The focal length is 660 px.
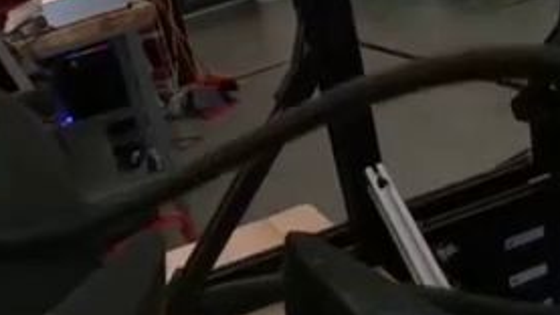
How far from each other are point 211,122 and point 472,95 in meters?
1.544

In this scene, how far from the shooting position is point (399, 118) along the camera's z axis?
3.564 meters

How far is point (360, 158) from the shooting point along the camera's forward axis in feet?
2.170

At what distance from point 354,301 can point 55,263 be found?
9.2cm

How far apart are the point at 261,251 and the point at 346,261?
0.650 meters

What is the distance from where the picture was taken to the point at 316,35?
24.02 inches

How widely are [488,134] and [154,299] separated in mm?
3217

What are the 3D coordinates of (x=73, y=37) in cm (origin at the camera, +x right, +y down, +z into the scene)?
(-69.6, -40.7, 213.2)

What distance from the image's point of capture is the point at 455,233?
713 mm

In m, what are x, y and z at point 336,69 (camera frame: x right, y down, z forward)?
(0.050, -0.082, 0.624)

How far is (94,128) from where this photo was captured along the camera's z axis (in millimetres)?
3203

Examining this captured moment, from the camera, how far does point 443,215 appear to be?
725 mm

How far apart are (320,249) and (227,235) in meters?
0.554

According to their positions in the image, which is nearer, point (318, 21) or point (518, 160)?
point (318, 21)

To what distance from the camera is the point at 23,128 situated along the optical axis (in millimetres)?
155

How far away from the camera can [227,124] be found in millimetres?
4067

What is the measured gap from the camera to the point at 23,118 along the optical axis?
0.156 metres

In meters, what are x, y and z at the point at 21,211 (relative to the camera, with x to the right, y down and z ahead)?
(-0.062, 0.013, 0.150)

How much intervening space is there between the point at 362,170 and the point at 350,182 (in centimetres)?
1.9
